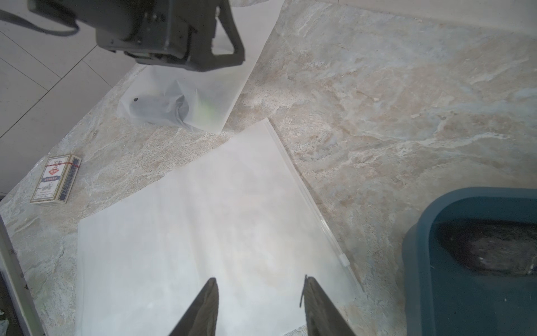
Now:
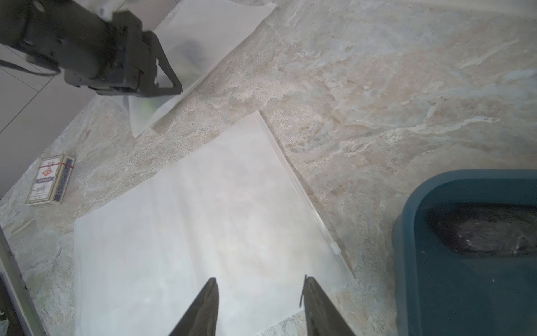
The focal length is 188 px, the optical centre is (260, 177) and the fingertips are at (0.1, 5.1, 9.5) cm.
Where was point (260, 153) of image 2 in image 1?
[269, 160]
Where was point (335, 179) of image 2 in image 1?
[344, 189]
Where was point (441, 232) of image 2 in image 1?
[453, 248]
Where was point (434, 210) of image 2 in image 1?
[445, 226]
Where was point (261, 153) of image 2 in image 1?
[270, 161]
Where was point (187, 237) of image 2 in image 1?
[193, 242]
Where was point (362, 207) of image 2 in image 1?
[371, 219]
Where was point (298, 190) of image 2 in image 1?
[307, 199]
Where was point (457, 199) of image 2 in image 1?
[471, 215]
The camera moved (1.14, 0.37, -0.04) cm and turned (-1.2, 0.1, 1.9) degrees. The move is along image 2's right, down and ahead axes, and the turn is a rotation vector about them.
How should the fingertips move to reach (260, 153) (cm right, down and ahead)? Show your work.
Same point in image 1: (269, 160)
Lens distortion: small
Corrected for the turn = (269, 160) rotated by (1.2, -0.1, -1.9) degrees = (268, 156)
Parallax in x = 268 - 260 = 8 px, too small to triangulate
Depth: about 27.7 cm
Right of the camera: about 0.1 cm
Down from the camera: about -3.4 cm
From the fingertips = (right, down, depth) - fingertips = (0.1, -3.4, 27.7) - (0.1, 5.1, 9.5) = (0.0, -8.5, 18.2) cm
If I closed now, would that point be between the fingertips? no
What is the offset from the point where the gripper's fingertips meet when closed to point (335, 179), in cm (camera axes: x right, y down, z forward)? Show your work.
Same point in image 1: (344, 189)
Lens distortion: small
Corrected for the turn = (344, 189) rotated by (1.2, -0.1, -1.9) degrees = (344, 182)
Parallax in x = 344 - 335 = 9 px, too small to triangulate
Depth: about 24.7 cm
Right of the camera = (x - centre x) * depth / focal length = (335 - 260) * 24.7 / 188 = 9.9 cm
Down from the camera = (y - centre y) * depth / focal length = (179 - 177) * 24.7 / 188 = 0.3 cm
From the fingertips = (right, down, depth) - fingertips = (9.9, 0.3, 24.7) - (0.1, 5.1, 9.5) = (9.8, -4.8, 15.2) cm
If I closed now, would that point be between the fingertips? no
